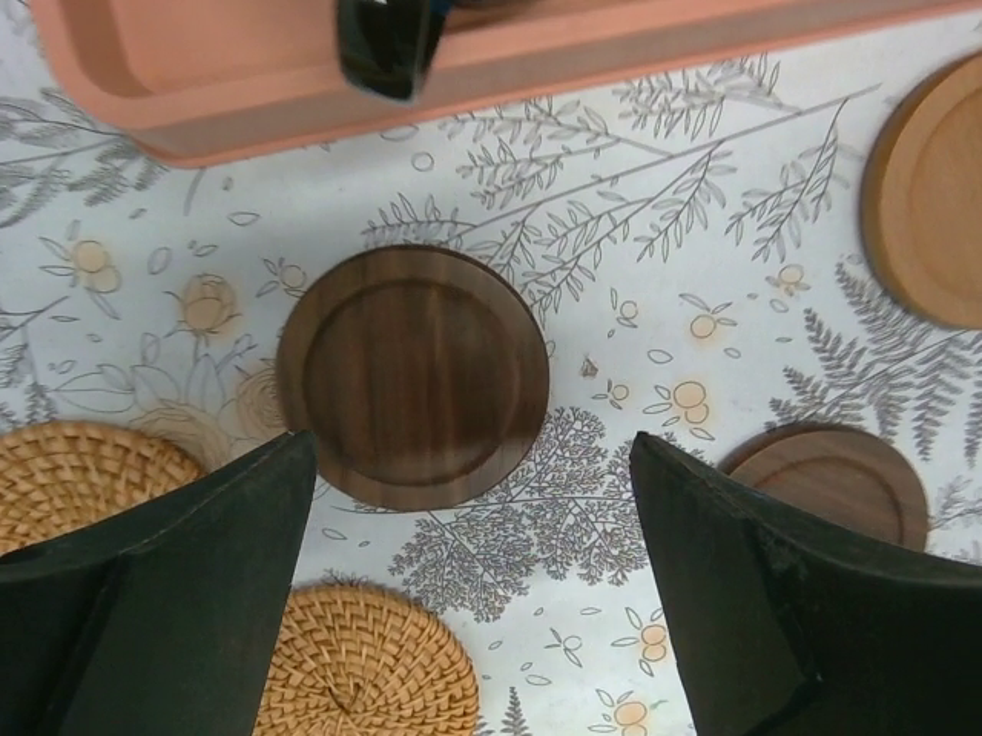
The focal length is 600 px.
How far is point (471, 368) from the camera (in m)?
0.198
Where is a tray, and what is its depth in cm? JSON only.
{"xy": [161, 72], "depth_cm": 16.4}
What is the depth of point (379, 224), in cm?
19.2
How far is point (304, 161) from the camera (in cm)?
18.6
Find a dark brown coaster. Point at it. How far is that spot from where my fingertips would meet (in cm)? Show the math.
Where the fingertips would meet: at (473, 446), depth ≈ 14.9 cm
Dark brown coaster: at (415, 364), depth ≈ 19.7 cm
Ahead = object depth - fingertip depth = 19.7 - 14.9 = 4.8 cm
Right of the fingertips ≈ -1.9 cm
Down from the fingertips ≈ -2.1 cm
Straight-line distance = sqrt(ahead^2 + right^2 + down^2) = sqrt(4.8^2 + (-1.9)^2 + (-2.1)^2) = 5.6 cm
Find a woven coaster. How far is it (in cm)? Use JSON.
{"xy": [365, 663], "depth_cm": 22.2}
